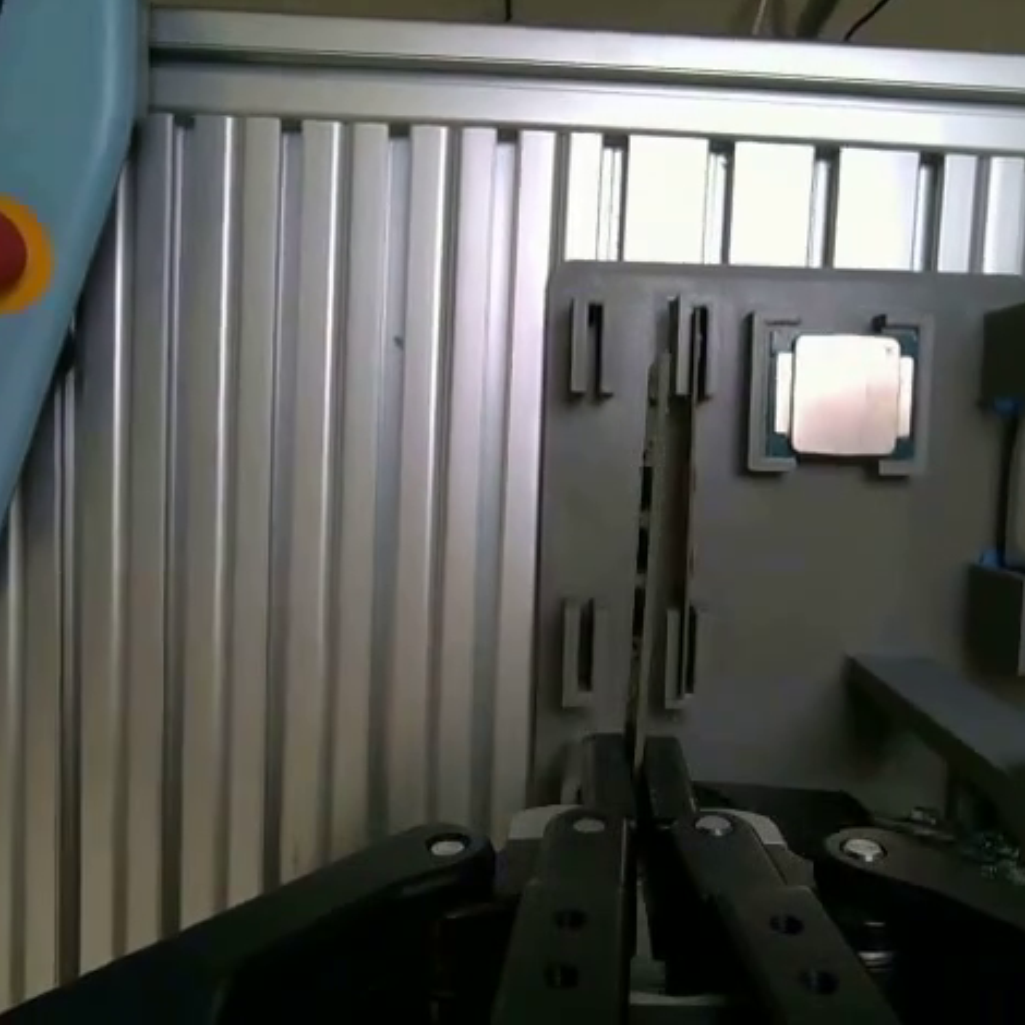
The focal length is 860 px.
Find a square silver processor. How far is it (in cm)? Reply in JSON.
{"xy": [849, 408], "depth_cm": 30.4}
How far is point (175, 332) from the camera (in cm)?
32.2
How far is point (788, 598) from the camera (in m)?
0.322
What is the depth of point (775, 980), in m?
0.073
